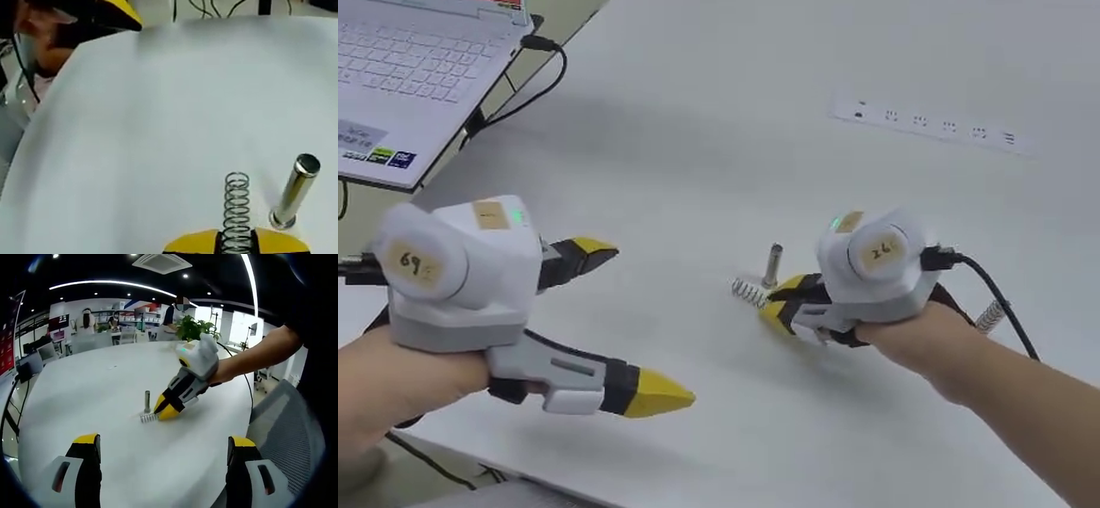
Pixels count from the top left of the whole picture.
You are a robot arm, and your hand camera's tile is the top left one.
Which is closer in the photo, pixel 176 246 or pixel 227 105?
pixel 176 246

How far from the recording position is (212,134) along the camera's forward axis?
0.593 feet

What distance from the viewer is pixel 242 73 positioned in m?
0.248

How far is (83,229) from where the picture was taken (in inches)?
5.34

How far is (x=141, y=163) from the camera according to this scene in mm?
171

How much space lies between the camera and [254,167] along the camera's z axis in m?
0.148

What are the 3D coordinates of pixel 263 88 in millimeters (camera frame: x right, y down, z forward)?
(96, -40, 218)

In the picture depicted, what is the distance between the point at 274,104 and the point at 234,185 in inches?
3.95

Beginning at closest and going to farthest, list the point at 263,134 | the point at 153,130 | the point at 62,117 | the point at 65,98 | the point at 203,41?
the point at 263,134
the point at 153,130
the point at 62,117
the point at 65,98
the point at 203,41

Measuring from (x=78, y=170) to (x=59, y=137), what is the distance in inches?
2.39

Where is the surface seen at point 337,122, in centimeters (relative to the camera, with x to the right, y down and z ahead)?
(15.0, -0.6, 16.3)

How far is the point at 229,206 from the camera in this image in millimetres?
130

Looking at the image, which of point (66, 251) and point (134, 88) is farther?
point (134, 88)

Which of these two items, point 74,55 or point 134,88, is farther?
point 74,55

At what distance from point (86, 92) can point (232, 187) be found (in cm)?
21.7

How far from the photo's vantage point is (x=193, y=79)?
0.825 feet

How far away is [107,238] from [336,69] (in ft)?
1.035

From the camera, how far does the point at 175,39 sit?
364mm

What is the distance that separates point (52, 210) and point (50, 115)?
13.8 cm

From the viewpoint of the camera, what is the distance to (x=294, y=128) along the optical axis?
0.168 metres

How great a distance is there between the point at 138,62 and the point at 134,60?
1.3 centimetres

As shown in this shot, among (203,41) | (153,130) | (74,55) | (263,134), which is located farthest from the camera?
(74,55)

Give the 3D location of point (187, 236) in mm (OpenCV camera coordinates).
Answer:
(6, 51, 98)
